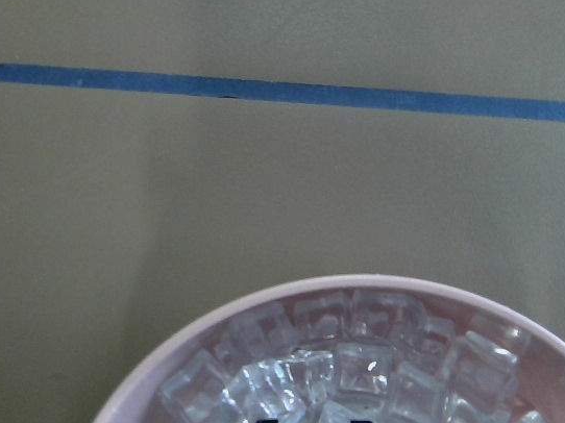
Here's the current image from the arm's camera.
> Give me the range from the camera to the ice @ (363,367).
I'd estimate 0.195 m.
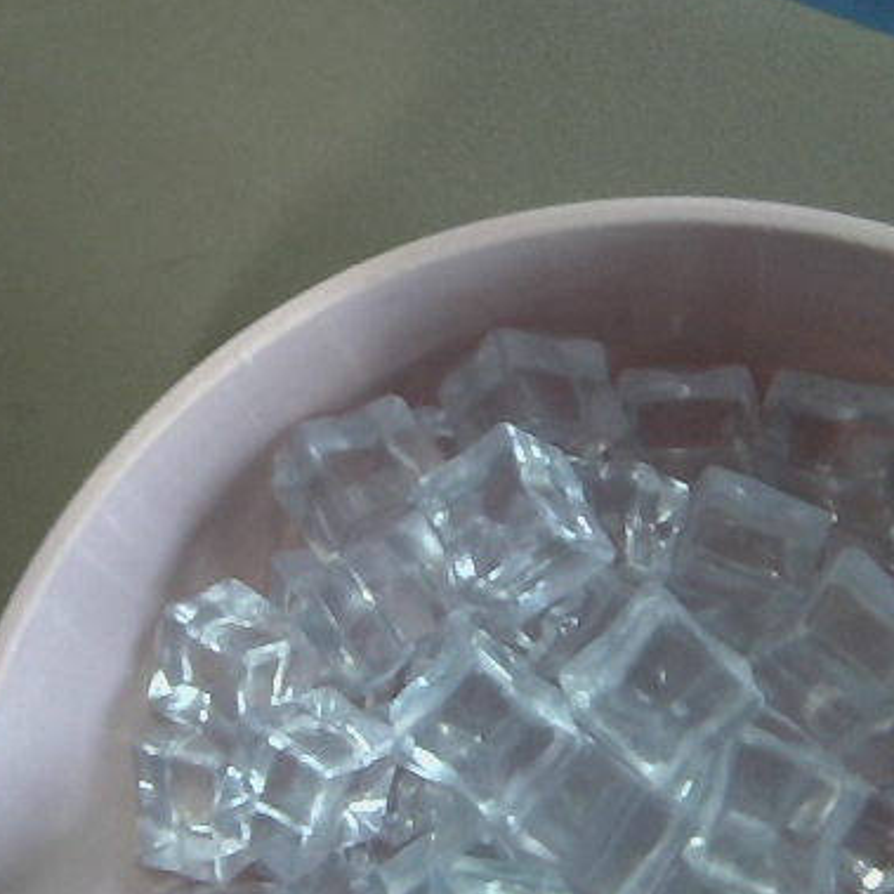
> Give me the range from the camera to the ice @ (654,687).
I'd estimate 0.181 m.
